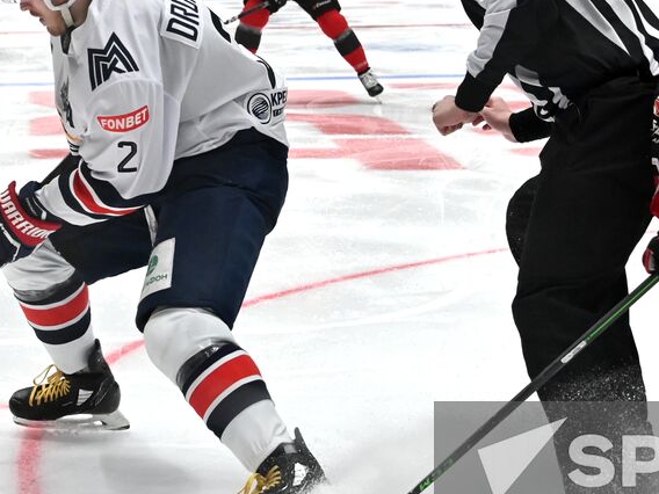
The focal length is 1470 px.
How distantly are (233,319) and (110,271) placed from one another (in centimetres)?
52

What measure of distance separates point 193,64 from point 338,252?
6.62 feet

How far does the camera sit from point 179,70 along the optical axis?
106 inches

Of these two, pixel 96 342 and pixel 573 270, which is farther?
pixel 96 342

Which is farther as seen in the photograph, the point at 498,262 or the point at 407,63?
the point at 407,63

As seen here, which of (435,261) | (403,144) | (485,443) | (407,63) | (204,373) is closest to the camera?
(204,373)

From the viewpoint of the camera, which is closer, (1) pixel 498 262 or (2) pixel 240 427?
(2) pixel 240 427

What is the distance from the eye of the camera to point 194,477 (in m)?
2.93

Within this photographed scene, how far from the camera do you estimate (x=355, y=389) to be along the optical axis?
3.40m

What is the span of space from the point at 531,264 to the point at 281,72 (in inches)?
259

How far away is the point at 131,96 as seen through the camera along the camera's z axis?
8.20 feet

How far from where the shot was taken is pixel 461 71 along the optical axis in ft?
29.8

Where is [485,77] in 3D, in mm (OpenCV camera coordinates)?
(282, -307, 2638)

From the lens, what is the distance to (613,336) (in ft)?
8.50

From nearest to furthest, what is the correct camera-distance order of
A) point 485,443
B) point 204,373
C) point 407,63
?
point 204,373 < point 485,443 < point 407,63

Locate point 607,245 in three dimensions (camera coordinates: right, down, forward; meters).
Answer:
(0.48, 0.00, 2.50)

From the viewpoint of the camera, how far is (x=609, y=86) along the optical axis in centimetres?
254

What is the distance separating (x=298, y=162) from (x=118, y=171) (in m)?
3.59

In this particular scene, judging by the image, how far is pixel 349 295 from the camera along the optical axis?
13.8ft

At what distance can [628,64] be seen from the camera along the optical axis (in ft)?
8.35

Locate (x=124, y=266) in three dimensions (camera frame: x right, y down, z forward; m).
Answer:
(-0.42, 0.04, 3.00)

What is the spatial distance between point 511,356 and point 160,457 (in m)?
1.05

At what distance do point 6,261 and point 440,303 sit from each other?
160cm
